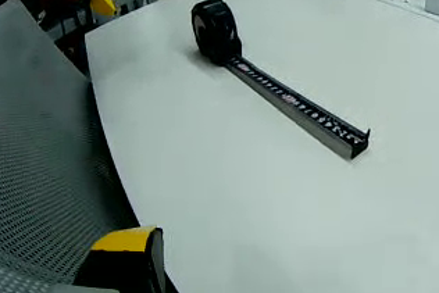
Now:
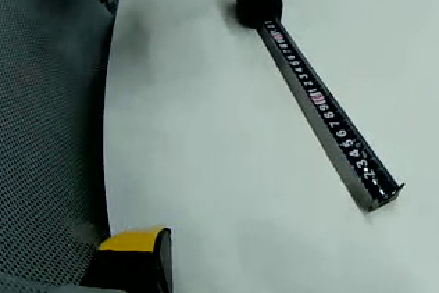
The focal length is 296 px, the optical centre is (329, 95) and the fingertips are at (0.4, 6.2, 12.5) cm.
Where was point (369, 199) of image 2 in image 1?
[348, 151]
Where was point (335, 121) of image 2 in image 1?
[307, 109]
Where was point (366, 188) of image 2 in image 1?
[345, 144]
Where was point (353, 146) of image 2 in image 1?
[326, 120]
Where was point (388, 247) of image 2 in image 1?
[370, 185]
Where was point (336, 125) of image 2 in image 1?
[309, 111]
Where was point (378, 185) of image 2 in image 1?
[352, 138]
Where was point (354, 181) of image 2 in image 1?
[334, 141]
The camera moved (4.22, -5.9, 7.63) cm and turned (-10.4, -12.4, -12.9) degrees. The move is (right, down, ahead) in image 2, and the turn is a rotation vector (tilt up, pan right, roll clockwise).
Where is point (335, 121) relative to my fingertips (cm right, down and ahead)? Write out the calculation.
In image 1: (307, 109)
Lens distortion: small
With the camera's turn undone = (307, 109) rotated by (10.4, 12.4, 12.9) degrees = (375, 57)
Parallax in y = 57 - 121 = -64 px
Pixels from centre = 57 - 95 = -38 px
Depth = (focal length * move down - pixels from centre * move ahead) / parallax = (296 * (-5.9) - (-38) * 7.63) / (-64) = (-1746.4 - (-289.94)) / (-64) = -1456.46 / (-64) = 22.8 cm
Right of the camera = (x - centre x) * depth / focal length = (335 - 329) * 22.8 / 296 = 0.5 cm
Down from the camera = (y - centre y) * depth / focal length = (121 - 95) * 22.8 / 296 = 2.0 cm
From the fingertips = (right, down, depth) - fingertips = (0.5, 2.0, 22.8) - (0.4, 6.2, 12.5) = (0.1, -4.2, 10.3) cm
If I closed now, would that point be between the fingertips? no
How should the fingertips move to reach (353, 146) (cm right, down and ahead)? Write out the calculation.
In image 1: (326, 120)
Lens distortion: small
With the camera's turn undone = (326, 120) rotated by (10.4, 12.4, 12.9) degrees = (391, 72)
Parallax in y = 72 - 146 = -74 px
Pixels from centre = 72 - 95 = -23 px
Depth = (focal length * move down - pixels from centre * move ahead) / parallax = (296 * (-5.9) - (-23) * 7.63) / (-74) = (-1746.4 - (-175.49)) / (-74) = -1570.91 / (-74) = 21.2 cm
Right of the camera = (x - centre x) * depth / focal length = (353 - 329) * 21.2 / 296 = 1.7 cm
Down from the camera = (y - centre y) * depth / focal length = (146 - 95) * 21.2 / 296 = 3.7 cm
From the fingertips = (right, down, depth) - fingertips = (1.7, 3.7, 21.2) - (0.4, 6.2, 12.5) = (1.3, -2.5, 8.7) cm
If I closed now, would that point be between the fingertips? no
